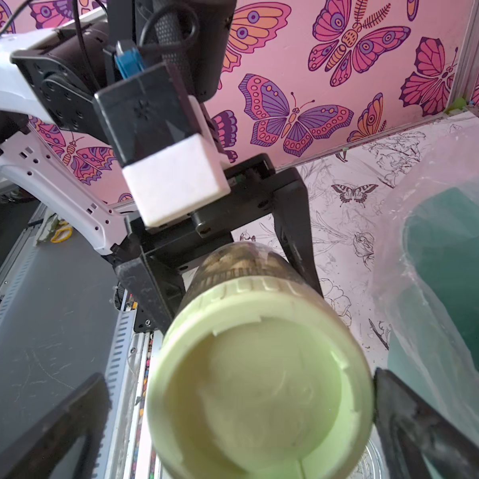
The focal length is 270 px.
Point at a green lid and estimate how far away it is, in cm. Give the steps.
Pixel: (260, 388)
Opposite edges: (152, 377), (371, 377)
Size in pixels = 371 − 152 = 219 px
True size ≈ 7.2 cm
Distance = focal length × true size ÷ size in pixels = 270 × 7.2 ÷ 219 = 8.9 cm
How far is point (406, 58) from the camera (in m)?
0.604
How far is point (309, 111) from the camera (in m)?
0.668
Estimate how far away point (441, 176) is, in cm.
19.7
